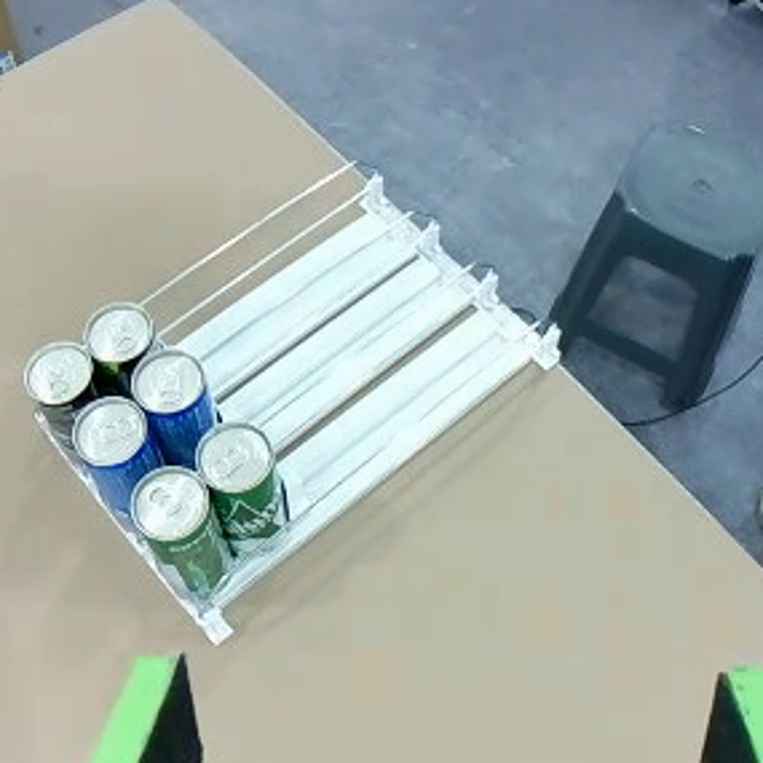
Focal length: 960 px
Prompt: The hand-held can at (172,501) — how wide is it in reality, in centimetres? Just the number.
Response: 4.4

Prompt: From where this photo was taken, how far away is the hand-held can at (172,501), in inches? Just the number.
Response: 23.7

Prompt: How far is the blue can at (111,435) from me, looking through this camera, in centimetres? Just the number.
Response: 62.2

